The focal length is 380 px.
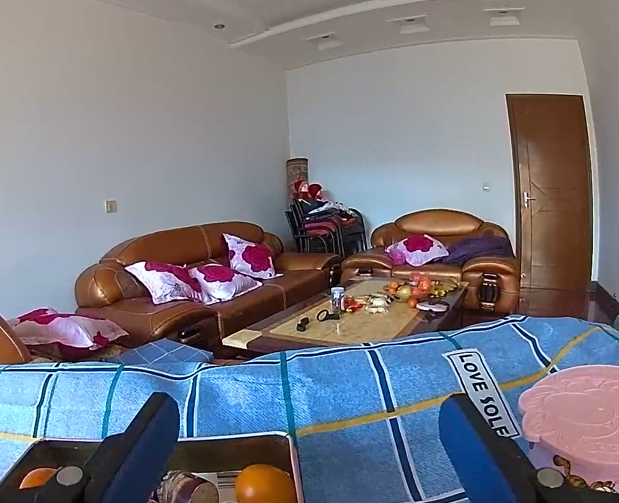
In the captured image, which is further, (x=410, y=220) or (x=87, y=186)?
(x=410, y=220)

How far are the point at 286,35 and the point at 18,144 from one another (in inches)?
112.58

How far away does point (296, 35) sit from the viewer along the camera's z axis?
3657 mm

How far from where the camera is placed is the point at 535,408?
0.168 meters

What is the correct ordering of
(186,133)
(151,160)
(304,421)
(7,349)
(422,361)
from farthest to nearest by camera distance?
(186,133)
(151,160)
(7,349)
(422,361)
(304,421)

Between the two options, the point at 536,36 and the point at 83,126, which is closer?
the point at 83,126

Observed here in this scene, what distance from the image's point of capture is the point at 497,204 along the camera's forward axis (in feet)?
12.289

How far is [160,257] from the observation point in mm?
2599

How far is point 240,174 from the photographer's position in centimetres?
386.8

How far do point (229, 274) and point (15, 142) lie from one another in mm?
1798

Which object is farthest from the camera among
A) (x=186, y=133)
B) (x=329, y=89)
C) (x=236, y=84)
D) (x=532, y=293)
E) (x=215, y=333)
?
(x=329, y=89)

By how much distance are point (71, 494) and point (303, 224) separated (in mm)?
4050

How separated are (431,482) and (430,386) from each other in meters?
0.080

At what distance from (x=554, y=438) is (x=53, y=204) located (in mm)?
2738

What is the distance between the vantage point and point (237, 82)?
12.641ft

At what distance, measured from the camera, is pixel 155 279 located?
2.179 meters

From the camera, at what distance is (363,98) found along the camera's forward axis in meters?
4.252

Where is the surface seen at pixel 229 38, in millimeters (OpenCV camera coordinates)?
(-848, -2325, 3589)

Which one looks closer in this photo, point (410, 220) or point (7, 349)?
point (7, 349)

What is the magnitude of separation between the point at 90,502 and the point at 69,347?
55.93 inches

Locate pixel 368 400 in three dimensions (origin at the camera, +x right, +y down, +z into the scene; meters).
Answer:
(0.046, 0.114, 0.275)

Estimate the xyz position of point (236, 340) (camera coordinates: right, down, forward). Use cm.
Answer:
(-29.8, 35.8, 149.0)

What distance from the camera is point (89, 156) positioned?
2.377 metres
